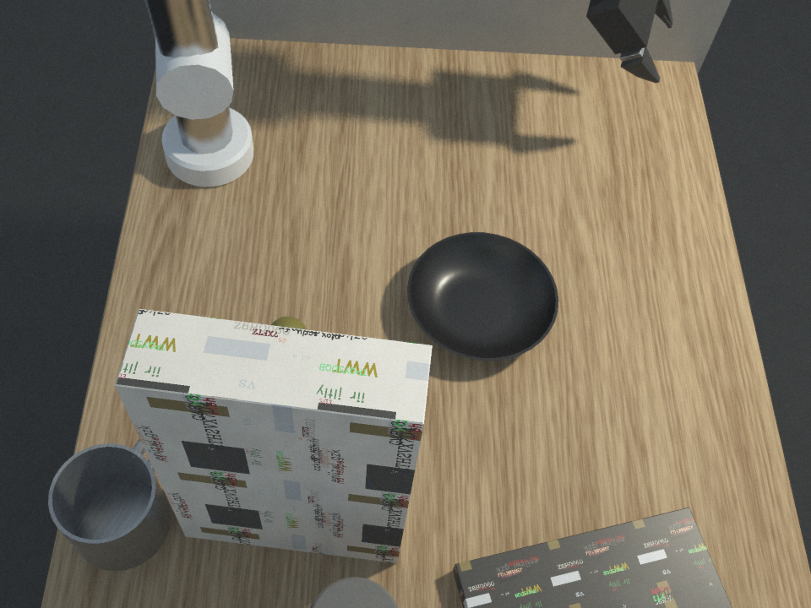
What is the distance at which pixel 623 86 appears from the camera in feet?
3.677

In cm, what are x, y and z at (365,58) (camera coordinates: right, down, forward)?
(-4.9, -30.2, 111.9)

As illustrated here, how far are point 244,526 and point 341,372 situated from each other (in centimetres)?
25.8

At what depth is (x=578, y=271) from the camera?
3.183 feet

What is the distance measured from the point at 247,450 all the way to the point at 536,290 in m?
0.421

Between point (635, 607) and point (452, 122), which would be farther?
point (452, 122)

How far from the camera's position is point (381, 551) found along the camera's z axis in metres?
0.770

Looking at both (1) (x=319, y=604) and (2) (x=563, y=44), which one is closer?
(1) (x=319, y=604)

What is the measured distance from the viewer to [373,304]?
93.3 centimetres

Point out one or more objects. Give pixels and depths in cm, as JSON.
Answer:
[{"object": "box", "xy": [279, 431], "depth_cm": 57.6}, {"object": "bowl", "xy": [482, 296], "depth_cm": 94.1}]

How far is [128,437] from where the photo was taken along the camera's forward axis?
2.756 ft

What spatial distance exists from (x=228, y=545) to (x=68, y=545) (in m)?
0.137

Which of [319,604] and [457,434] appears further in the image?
[457,434]

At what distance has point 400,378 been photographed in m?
0.558

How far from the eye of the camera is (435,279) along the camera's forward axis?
37.06 inches

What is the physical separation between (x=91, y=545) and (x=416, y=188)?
20.06 inches

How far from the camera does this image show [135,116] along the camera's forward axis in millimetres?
1975

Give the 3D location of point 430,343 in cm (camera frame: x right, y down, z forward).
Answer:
(2.5, 3.9, 91.3)
